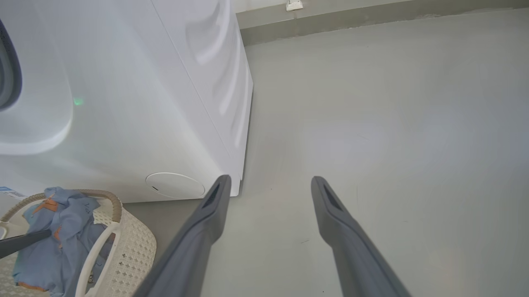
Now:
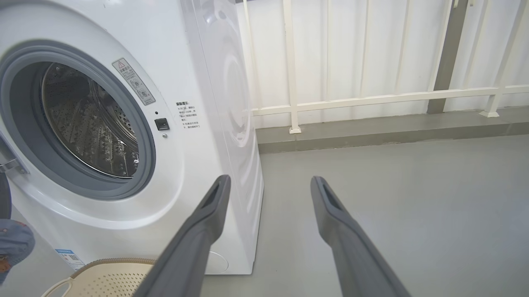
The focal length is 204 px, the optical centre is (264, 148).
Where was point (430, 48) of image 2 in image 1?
out of view
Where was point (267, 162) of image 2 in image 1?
[255, 55]
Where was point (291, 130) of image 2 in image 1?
[288, 5]
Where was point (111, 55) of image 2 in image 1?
out of view
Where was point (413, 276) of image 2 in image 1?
[459, 188]
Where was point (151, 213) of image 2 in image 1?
[59, 128]
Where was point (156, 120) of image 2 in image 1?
out of view
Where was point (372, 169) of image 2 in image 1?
[402, 51]
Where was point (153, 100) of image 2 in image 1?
out of view
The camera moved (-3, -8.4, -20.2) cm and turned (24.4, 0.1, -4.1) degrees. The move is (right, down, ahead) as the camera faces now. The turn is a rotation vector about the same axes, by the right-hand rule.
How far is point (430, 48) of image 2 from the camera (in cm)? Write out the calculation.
In image 1: out of view, so can't triangulate
Estimated depth ≈ 101.3 cm
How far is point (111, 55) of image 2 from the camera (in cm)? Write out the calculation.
In image 1: out of view, so can't triangulate
Estimated depth ≈ 31.5 cm
